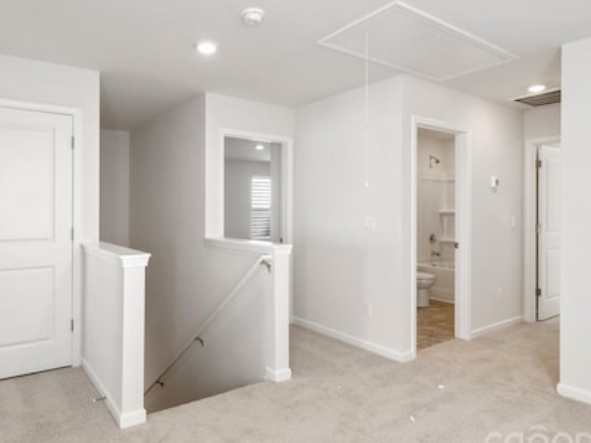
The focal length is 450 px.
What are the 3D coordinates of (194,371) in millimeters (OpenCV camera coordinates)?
(-1011, 1491, 4436)

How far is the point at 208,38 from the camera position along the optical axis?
9.65 feet

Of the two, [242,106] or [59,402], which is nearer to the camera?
[59,402]

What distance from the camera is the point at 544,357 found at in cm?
392

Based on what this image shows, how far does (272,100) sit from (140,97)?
133 cm

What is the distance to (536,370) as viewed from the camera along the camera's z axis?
360 centimetres

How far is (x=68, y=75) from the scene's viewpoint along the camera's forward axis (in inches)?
136

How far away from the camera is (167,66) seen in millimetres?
3509

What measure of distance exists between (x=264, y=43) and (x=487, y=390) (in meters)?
2.82

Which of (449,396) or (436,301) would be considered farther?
(436,301)

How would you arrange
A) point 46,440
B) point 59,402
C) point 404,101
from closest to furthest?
point 46,440, point 59,402, point 404,101

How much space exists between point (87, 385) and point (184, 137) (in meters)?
2.64

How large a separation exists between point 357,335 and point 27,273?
9.22ft

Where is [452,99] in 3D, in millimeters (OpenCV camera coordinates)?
(1437, -1129, 4213)

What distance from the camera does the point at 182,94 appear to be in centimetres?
436

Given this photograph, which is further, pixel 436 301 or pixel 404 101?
pixel 436 301

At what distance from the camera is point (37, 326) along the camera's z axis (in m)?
3.32

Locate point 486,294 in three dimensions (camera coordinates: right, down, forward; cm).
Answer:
(190, 73, 463)

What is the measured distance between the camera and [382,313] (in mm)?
3961

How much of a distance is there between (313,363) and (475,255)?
6.49 feet

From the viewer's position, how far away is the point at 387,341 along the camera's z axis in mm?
3895

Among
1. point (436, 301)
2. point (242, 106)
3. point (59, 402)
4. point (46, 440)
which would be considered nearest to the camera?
point (46, 440)

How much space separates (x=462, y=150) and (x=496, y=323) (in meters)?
1.83
